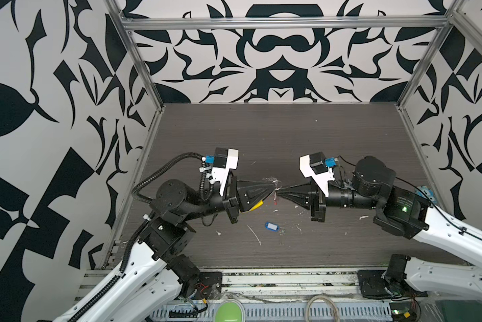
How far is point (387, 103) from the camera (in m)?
1.259
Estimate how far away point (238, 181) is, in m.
0.536
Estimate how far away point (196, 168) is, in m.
0.494
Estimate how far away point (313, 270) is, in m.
0.788
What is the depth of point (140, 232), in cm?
50.3
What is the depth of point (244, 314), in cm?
70.2
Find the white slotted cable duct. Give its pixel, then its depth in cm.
(343, 309), 72.1 cm
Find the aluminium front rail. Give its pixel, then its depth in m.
(260, 284), 0.762 m
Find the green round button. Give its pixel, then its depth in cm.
(229, 318), 68.9 cm
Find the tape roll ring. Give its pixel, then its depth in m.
(337, 317), 0.688 m
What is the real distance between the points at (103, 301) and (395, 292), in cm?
67.0
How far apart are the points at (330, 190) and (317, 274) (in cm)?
42.2
